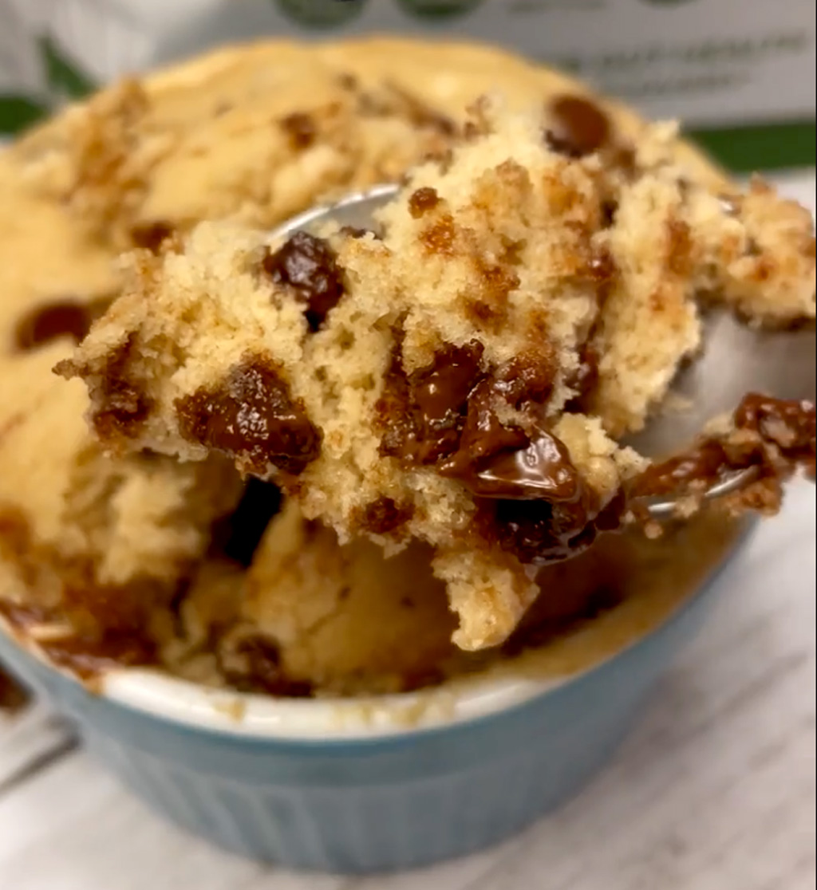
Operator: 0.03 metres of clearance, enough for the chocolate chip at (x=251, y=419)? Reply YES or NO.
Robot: YES
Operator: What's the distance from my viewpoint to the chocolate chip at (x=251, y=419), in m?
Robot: 0.146
